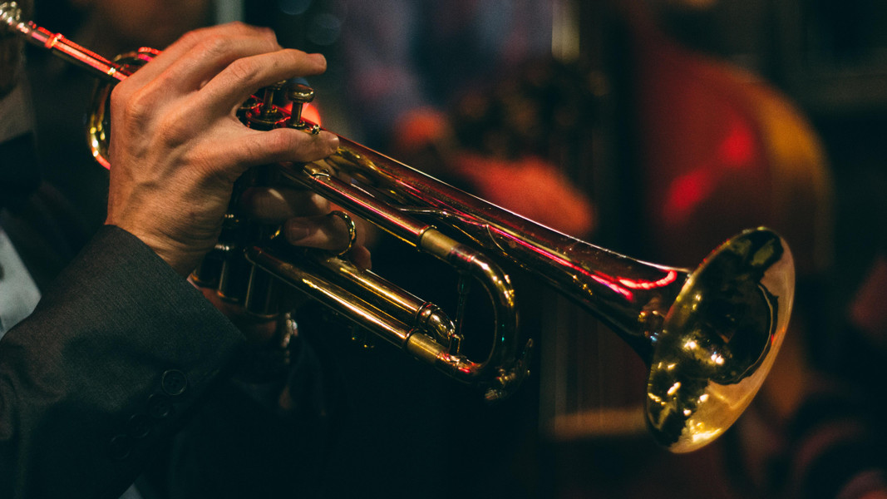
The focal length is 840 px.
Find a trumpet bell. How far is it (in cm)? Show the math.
Location: (719, 341)
Edges: (667, 447), (772, 233)
Span in pixels = √((772 - 667)² + (447 - 233)²) = 238 px
Actual span ≈ 12.2 cm
Depth = focal length · actual span / span in pixels = 840 · 12.2 / 238 = 43.1 cm
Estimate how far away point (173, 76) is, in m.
0.388
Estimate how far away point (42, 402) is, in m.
0.368
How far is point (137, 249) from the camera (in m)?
0.389
